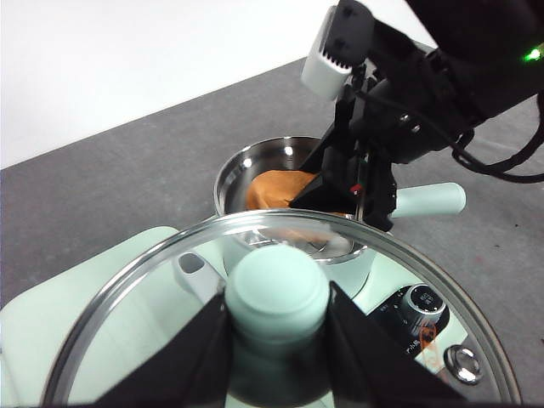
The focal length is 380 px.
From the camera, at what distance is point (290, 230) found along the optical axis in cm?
18.9

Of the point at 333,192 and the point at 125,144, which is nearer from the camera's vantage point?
the point at 333,192

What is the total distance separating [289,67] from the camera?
80.0 cm

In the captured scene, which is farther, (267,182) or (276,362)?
(267,182)

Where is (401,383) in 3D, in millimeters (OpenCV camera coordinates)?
(22, 33, 70)

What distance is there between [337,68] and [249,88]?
1.724 ft

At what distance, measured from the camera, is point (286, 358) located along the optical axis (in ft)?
0.342

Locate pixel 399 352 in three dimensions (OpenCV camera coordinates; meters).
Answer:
(0.025, 0.031, 0.080)

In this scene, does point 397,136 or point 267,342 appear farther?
point 397,136

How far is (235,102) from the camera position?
70.3 centimetres

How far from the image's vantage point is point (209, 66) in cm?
69.7

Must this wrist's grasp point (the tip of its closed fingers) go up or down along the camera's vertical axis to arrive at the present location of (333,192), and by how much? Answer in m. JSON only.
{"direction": "up", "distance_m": 0.039}

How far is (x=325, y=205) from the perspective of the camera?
0.316m

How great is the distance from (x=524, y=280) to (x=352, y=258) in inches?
10.24

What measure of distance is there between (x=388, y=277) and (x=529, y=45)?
0.233m

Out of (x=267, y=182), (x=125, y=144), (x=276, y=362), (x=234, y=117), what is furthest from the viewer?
(x=234, y=117)

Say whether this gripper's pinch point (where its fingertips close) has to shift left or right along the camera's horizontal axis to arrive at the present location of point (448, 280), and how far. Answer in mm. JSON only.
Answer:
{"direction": "right", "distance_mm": 67}

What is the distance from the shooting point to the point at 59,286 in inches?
13.09

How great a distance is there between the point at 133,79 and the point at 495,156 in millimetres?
586

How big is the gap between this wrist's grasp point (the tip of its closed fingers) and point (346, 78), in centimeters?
17.4

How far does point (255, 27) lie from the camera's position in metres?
0.713

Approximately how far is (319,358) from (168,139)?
0.566m

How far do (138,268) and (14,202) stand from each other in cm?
46.6

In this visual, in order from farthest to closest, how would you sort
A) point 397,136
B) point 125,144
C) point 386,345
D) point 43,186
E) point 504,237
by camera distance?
point 125,144
point 43,186
point 504,237
point 397,136
point 386,345

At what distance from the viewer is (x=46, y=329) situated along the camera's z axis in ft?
0.995

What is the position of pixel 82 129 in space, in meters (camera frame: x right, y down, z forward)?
(-0.311, -0.118, 0.614)

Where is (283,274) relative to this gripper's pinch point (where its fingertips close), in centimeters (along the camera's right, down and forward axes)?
(0.0, -1.0, -1.4)
